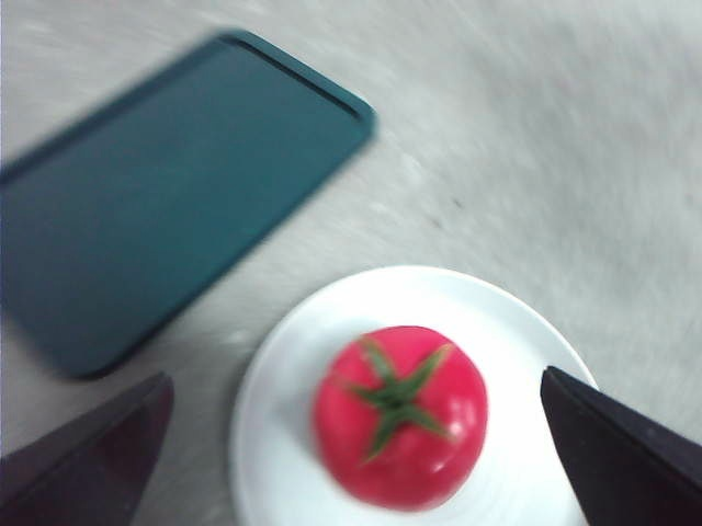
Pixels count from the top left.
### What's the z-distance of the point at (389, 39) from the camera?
Around 42.9 centimetres.

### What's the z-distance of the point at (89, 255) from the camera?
Around 29.7 centimetres.

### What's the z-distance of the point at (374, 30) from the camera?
Around 43.4 centimetres.

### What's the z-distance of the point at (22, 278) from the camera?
Around 28.6 centimetres.

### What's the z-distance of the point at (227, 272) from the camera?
Around 30.1 centimetres.

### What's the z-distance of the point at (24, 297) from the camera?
Around 27.9 centimetres.

